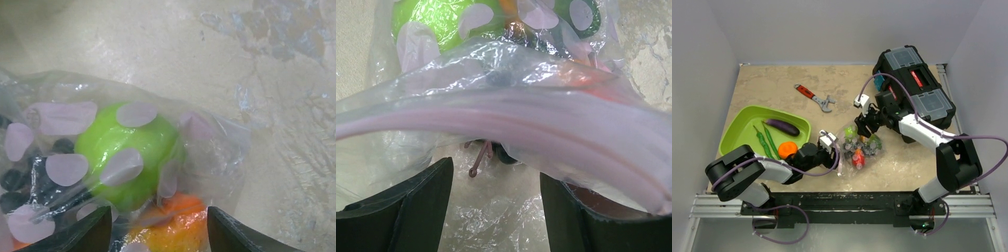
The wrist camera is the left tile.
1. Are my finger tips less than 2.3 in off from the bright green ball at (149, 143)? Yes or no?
Yes
